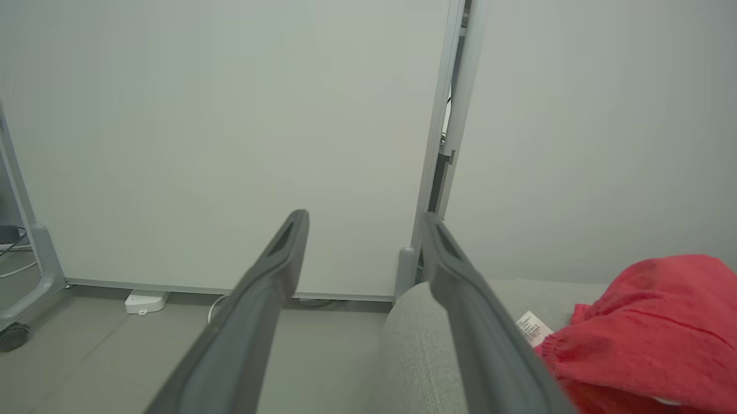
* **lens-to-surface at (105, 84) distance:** 561 mm
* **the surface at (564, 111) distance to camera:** 618 mm
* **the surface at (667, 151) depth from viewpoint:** 661 mm
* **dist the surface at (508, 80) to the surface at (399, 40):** 247 mm
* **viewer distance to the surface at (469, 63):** 575 mm
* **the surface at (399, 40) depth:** 558 mm
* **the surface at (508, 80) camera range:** 591 mm
